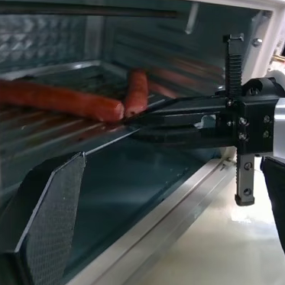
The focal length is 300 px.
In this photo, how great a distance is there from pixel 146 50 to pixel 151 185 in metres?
0.21

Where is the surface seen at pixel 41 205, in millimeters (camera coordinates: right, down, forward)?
(-23, 15, 69)

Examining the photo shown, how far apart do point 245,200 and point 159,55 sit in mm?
244

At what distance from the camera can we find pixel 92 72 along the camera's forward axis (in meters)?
0.43

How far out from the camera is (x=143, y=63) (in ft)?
1.38

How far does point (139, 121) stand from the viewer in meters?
0.24

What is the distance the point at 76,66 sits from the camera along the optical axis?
1.425 feet

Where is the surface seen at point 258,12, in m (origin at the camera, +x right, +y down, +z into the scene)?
(0.096, -0.108, 0.246)

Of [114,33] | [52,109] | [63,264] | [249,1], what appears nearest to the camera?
[63,264]

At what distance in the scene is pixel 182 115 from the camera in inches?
8.47

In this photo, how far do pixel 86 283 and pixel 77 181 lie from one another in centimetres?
11.3

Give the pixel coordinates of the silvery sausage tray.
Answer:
[52,135]

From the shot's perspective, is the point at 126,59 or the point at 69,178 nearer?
the point at 69,178

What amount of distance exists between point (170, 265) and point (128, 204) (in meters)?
0.06

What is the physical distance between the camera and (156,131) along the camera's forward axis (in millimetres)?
231

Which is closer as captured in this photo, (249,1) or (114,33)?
(249,1)

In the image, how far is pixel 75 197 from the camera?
0.09 meters

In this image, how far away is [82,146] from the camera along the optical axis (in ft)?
0.84
